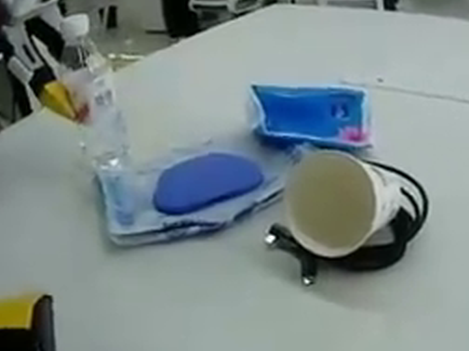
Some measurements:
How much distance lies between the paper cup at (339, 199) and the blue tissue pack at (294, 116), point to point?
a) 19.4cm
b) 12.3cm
a) 19.4cm
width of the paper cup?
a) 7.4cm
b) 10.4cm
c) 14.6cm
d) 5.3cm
a) 7.4cm
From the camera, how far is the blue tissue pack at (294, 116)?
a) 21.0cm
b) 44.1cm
b) 44.1cm
